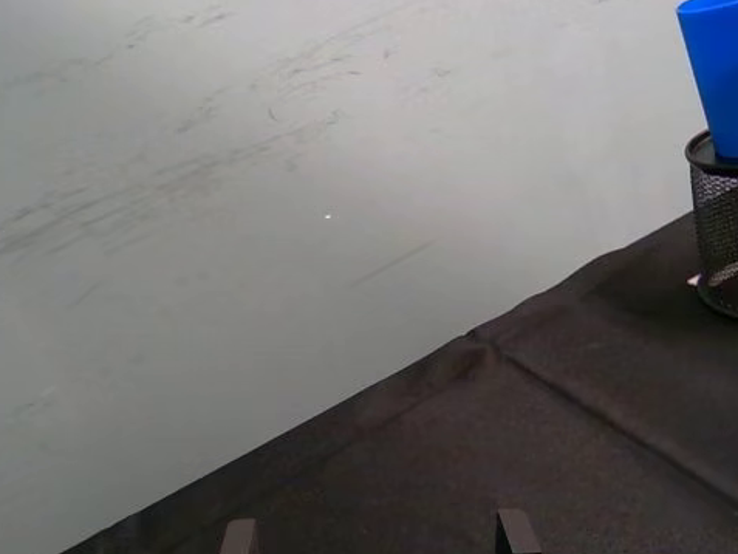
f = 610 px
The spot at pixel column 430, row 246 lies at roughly 76 cm from the camera.
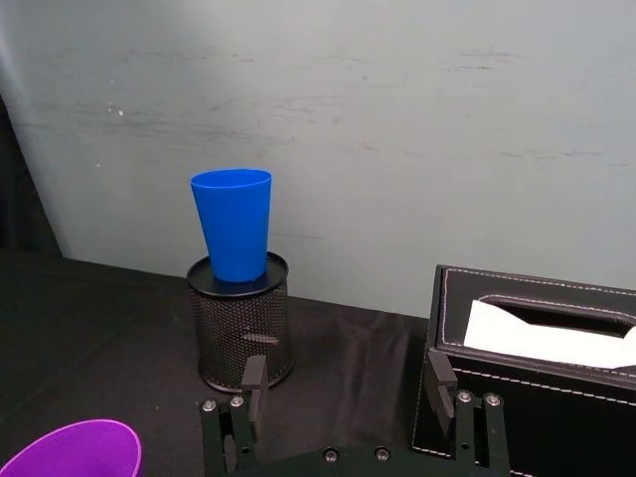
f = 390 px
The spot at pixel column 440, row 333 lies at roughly 25 cm from the camera.
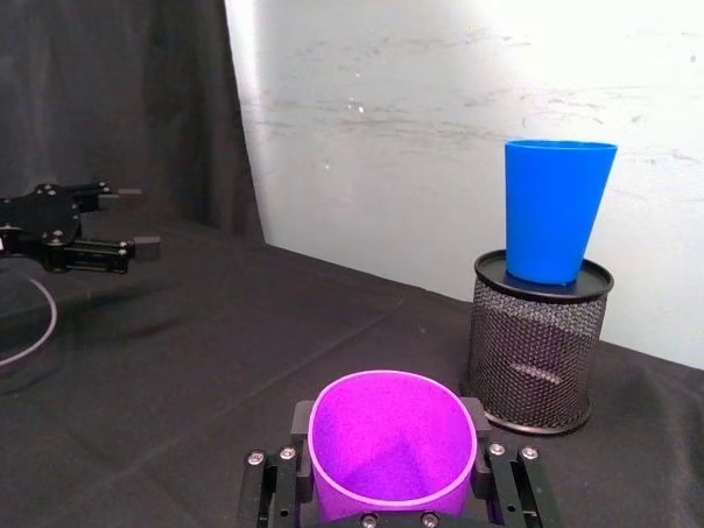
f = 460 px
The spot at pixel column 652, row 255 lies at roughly 63 cm from the camera.
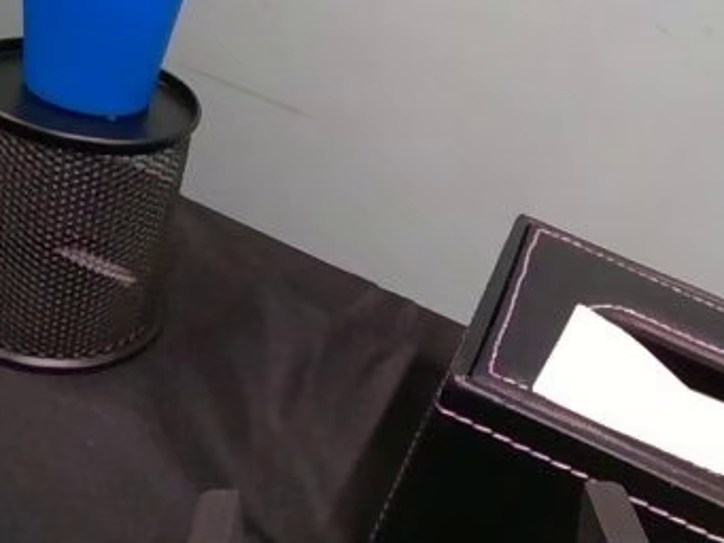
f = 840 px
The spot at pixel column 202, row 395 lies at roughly 32 cm from the camera.
